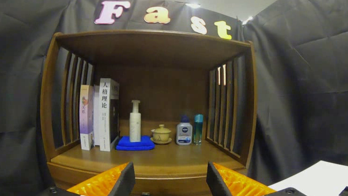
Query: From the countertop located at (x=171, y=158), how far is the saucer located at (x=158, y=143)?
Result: 150 millimeters
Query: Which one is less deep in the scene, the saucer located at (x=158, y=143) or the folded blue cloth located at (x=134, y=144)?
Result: The folded blue cloth
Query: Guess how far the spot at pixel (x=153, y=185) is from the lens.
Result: 294 millimeters
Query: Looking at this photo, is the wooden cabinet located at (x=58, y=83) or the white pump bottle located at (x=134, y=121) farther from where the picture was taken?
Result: The wooden cabinet
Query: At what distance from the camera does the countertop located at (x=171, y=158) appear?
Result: 424 millimeters
